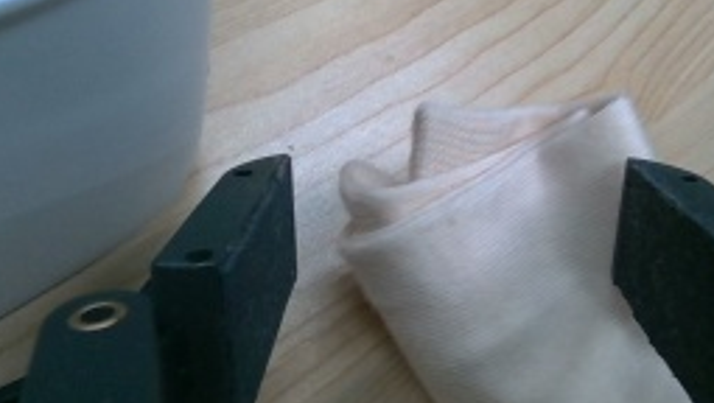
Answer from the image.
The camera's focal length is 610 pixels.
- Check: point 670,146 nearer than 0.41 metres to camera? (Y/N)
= Y
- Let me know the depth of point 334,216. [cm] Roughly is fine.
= 14
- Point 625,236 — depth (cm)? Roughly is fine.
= 9
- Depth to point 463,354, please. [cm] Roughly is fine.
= 11
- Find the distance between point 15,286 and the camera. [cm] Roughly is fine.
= 11
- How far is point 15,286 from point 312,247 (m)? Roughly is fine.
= 0.06
